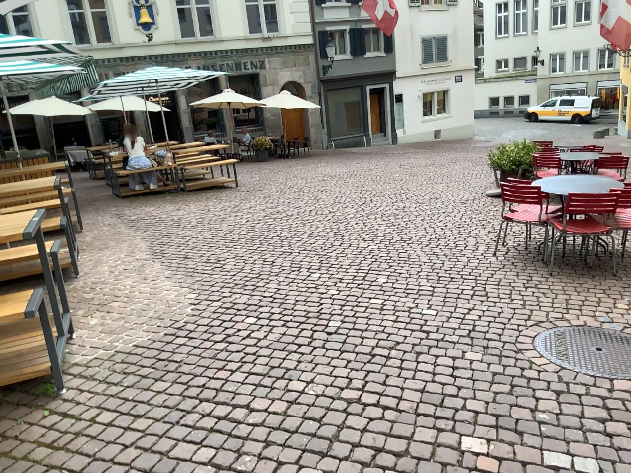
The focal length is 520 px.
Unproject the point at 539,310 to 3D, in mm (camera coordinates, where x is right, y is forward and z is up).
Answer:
(1688, 3846, -542)

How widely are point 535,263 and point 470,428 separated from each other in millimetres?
2911

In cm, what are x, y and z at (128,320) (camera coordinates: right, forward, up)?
(-136, 391, -62)

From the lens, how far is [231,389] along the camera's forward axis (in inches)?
113

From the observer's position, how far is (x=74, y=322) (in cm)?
385

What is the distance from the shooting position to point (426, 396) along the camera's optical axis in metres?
2.73

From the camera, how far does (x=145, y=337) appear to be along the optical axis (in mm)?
3586

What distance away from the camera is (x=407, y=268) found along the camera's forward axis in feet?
16.1

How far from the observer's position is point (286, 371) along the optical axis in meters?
3.03

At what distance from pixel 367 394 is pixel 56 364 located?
1.79 meters

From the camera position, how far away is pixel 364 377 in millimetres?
2945

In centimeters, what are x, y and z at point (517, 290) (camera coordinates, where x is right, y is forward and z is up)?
(169, 426, -44)

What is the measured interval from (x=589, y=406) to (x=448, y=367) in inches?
28.8

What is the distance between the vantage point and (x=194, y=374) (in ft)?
10.0

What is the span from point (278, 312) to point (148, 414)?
145cm

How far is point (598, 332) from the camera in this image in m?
3.47

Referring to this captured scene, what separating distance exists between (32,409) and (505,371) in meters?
2.60
